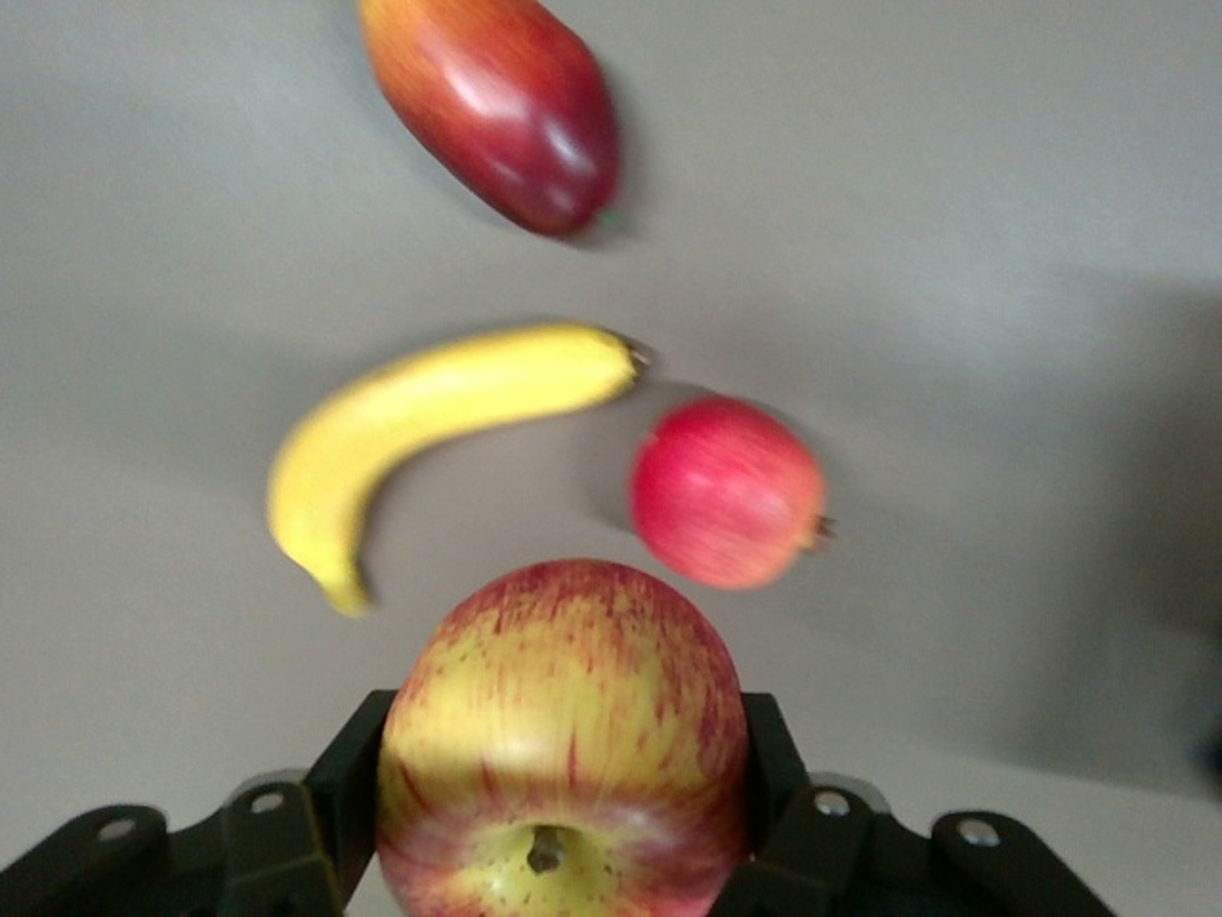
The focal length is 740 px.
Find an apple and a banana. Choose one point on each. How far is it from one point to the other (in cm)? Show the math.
Apple: at (562, 759), depth ≈ 11.8 cm
Banana: at (485, 381), depth ≈ 30.0 cm
Offset across the image ≈ 9.3 cm
Depth offset = 30.0 - 11.8 = 18.2 cm
Straight-line distance = √(offset across the image² + depth offset²) = √(9.3² + 18.2²) = 20.4 cm
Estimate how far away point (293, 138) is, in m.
0.31
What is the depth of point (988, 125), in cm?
30.3
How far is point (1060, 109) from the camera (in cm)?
30.1
